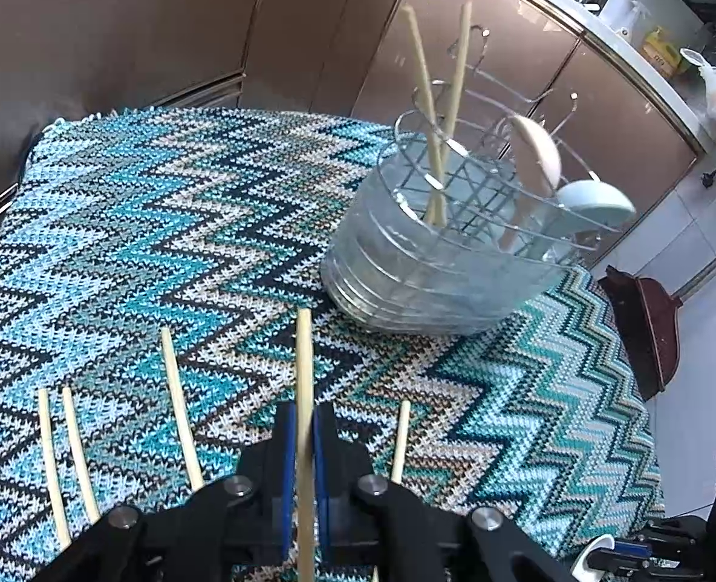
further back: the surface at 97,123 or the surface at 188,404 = surface at 97,123
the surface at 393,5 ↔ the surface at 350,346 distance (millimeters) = 958
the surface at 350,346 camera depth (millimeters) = 220
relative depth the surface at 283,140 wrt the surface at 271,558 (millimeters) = 243
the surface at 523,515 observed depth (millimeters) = 196
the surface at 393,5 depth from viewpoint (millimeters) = 761
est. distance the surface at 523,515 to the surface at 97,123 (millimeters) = 455
